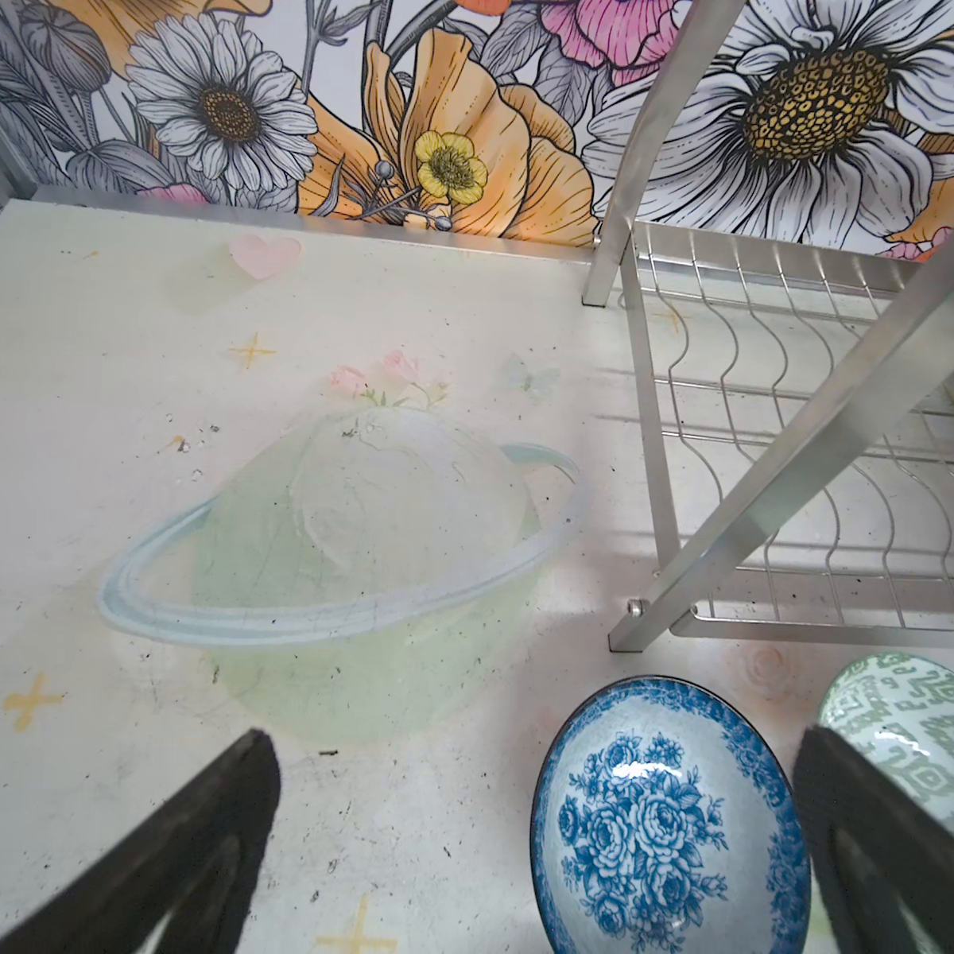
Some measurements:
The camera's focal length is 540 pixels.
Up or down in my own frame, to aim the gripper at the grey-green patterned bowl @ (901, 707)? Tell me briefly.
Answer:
Go down.
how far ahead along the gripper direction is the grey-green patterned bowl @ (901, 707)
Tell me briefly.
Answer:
Still 5.5 inches.
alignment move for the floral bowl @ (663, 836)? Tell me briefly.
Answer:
Correction is 2.4 inches right and 7.2 inches down.
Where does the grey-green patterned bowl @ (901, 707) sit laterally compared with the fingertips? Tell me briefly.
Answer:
Probably 7.9 inches right.
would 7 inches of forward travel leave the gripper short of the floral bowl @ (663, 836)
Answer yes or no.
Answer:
no
